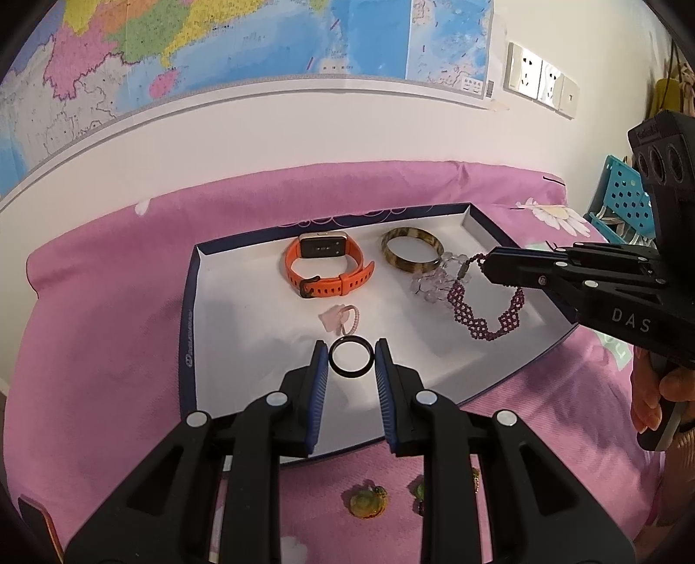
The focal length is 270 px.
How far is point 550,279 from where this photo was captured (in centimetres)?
11.2

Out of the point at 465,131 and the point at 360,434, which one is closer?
the point at 360,434

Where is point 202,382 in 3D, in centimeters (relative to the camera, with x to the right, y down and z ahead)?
(-9.7, 6.7, 14.6)

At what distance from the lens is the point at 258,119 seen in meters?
0.24

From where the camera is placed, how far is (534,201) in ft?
1.43

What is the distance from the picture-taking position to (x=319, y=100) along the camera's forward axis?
250 millimetres

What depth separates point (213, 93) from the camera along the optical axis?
0.20m

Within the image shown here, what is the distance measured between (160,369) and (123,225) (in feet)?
0.67

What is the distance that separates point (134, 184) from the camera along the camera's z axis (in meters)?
0.23

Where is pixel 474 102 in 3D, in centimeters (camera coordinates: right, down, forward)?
(18.1, -25.9, 29.4)

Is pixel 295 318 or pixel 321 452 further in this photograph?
pixel 295 318

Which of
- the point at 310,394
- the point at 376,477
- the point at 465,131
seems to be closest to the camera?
the point at 310,394

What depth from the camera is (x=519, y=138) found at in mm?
357

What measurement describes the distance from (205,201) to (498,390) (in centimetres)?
33.9

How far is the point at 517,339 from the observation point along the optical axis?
189mm

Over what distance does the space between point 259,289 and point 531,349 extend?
0.23m

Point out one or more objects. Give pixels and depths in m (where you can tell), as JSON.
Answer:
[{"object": "shallow white tray", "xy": [225, 329], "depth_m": 0.181}, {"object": "purple beaded bracelet", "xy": [485, 315]}, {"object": "blue perforated crate", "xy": [621, 203]}, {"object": "clear bead bracelet", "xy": [429, 284]}, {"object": "black ring", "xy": [352, 359]}, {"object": "small pink ring", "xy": [341, 319]}]

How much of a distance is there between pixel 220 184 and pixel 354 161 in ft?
0.55
